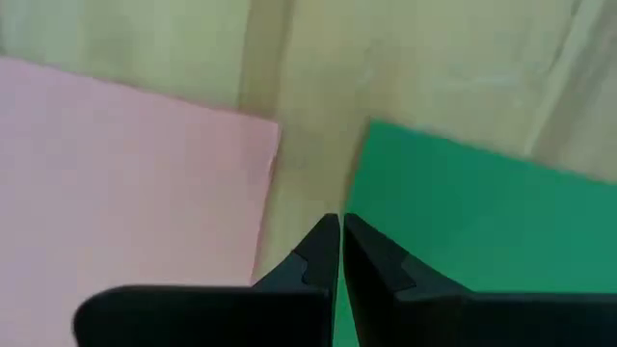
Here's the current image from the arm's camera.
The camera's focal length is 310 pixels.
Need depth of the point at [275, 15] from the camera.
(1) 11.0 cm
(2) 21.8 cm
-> (1) 11.0 cm
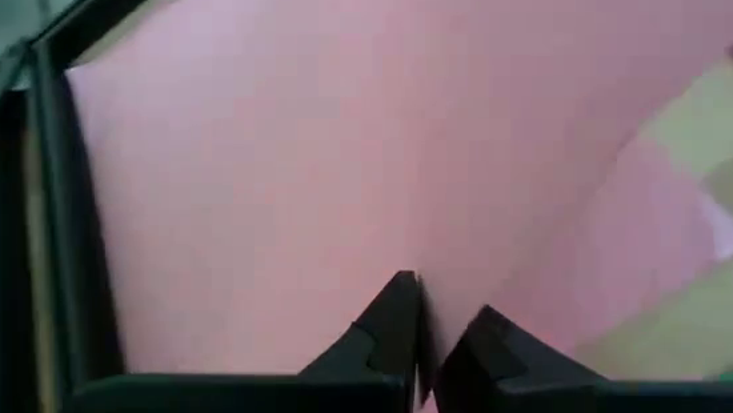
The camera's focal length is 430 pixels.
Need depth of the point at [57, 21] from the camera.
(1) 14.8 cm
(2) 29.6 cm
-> (2) 29.6 cm
